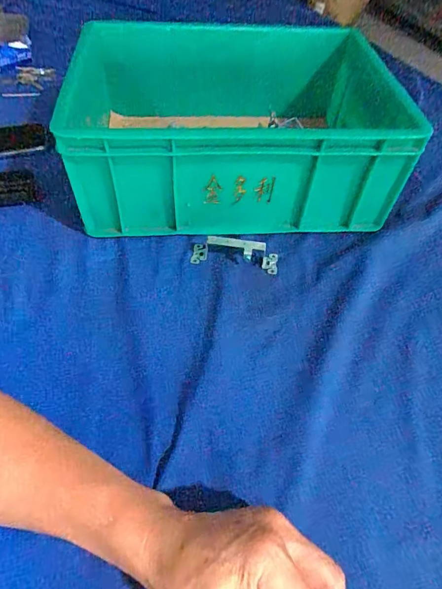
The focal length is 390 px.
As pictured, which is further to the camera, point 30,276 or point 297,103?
point 297,103

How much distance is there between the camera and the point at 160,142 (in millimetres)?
396

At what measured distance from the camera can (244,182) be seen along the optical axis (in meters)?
0.453

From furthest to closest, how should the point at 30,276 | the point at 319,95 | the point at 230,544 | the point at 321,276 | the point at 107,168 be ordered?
the point at 319,95
the point at 30,276
the point at 321,276
the point at 107,168
the point at 230,544

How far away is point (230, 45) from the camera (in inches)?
23.62

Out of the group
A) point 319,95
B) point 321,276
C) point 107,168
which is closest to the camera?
point 107,168

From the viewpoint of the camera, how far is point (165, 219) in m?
0.493

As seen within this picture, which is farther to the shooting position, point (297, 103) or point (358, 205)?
point (297, 103)

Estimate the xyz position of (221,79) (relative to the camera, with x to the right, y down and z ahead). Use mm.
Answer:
(1, -373, 682)

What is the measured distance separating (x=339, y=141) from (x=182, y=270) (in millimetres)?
231

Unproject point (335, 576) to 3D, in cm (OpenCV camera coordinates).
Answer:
(7.1, 17.5, 24.4)

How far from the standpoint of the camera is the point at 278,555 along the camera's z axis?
23.0cm

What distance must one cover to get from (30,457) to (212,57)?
60.7cm

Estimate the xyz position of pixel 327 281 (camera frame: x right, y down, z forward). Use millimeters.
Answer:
(128, -15, 474)

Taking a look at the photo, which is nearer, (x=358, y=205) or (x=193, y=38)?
(x=358, y=205)

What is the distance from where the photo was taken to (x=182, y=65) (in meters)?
0.636

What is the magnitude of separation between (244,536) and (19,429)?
17.5 cm

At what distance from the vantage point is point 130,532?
254mm

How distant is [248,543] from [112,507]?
0.093m

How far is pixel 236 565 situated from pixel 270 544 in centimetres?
2.2

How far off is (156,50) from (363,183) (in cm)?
42.0

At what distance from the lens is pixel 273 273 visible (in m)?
0.481

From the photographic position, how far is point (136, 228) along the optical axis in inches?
19.63
